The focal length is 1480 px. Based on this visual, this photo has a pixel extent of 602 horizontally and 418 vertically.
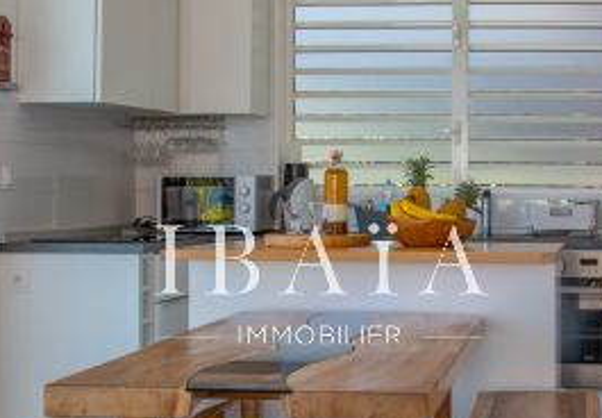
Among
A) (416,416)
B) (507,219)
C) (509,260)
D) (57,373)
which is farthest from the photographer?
(507,219)

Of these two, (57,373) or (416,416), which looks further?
(57,373)

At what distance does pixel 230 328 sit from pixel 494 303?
3.09ft

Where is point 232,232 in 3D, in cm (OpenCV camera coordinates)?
(-30, 11, 655)

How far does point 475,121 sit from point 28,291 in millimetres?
2421

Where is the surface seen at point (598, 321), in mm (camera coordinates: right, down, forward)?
(1270, 480, 6297)

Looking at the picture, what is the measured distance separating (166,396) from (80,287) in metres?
2.53

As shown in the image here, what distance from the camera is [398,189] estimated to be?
22.8 ft

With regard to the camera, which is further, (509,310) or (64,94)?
(64,94)

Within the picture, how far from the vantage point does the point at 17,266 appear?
5665 millimetres

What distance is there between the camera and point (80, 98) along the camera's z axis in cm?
585

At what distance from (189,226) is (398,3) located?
4.81ft

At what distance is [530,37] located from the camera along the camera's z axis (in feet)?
23.0

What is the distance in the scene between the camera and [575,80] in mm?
6955

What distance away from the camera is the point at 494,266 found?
15.5ft

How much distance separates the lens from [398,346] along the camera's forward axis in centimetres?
389

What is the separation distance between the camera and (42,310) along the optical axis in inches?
222

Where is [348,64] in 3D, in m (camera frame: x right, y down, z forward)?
(0.23, -0.69, 7.16)

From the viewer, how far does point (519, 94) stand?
275 inches

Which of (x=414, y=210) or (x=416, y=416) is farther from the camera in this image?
(x=414, y=210)

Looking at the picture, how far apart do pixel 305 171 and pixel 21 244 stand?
180 centimetres

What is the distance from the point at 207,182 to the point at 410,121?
1.01 m

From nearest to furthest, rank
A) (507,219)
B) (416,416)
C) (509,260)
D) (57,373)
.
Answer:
1. (416,416)
2. (509,260)
3. (57,373)
4. (507,219)
